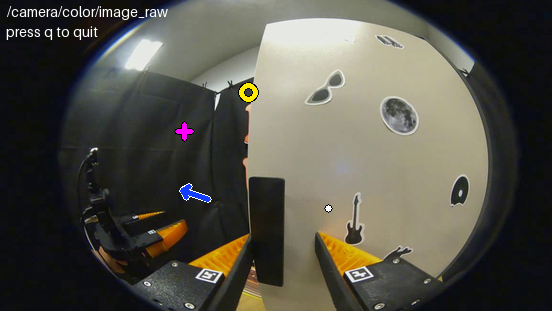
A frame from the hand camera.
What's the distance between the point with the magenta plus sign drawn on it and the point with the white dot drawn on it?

1109 mm

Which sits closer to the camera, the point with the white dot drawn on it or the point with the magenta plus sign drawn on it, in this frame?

The point with the white dot drawn on it

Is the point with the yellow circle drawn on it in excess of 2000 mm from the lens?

Nope

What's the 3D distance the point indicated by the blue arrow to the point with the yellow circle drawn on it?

858 mm

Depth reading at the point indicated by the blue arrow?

882 mm

